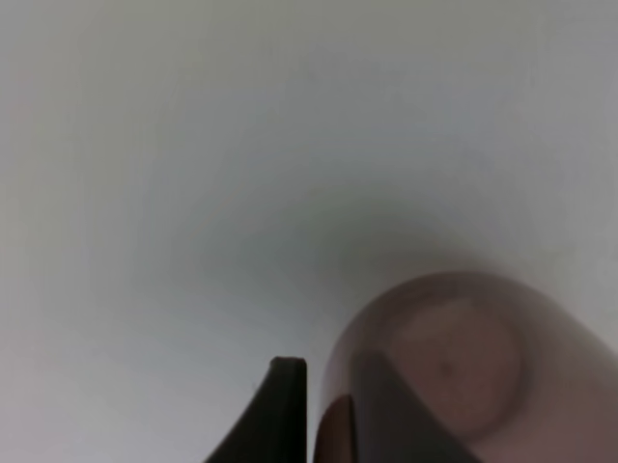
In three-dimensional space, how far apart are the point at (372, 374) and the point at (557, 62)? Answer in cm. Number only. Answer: 8.6
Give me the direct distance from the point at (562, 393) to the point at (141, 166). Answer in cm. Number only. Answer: 12.6
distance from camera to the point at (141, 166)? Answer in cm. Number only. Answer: 14.5
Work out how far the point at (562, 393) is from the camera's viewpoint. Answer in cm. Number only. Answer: 16.0
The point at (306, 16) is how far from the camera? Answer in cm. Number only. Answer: 13.6
